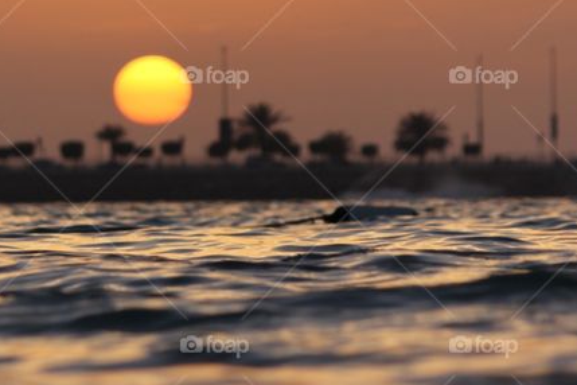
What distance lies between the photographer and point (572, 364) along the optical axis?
13.2m

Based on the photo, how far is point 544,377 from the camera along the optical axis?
491 inches

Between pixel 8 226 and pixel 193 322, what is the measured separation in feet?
83.4

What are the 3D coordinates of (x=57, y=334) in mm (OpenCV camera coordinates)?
(-2404, 1477, 15119)

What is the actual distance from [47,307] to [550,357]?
20.7 feet

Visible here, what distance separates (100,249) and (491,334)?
41.3 ft

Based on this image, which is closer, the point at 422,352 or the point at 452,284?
the point at 422,352

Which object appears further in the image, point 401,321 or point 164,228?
point 164,228

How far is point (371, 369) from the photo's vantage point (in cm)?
1290

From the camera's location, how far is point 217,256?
24.6m

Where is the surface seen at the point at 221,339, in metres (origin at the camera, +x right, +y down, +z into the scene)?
(-0.68, 1.48, 14.70)

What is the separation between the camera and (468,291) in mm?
18667

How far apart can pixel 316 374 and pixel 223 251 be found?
13.4 meters

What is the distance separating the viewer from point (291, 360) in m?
13.4

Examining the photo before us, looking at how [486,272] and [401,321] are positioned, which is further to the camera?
[486,272]

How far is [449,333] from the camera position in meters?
15.1

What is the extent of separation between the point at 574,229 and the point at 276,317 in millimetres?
16592

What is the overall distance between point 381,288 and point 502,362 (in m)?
5.82

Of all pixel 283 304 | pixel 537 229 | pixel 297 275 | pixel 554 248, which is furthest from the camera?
pixel 537 229

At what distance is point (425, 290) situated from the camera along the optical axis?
18929mm

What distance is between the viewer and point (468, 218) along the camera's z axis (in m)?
40.9

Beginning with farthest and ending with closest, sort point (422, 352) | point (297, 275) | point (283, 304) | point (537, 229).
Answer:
point (537, 229), point (297, 275), point (283, 304), point (422, 352)

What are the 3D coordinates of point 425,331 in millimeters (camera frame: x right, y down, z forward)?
(1404, 1427, 15229)
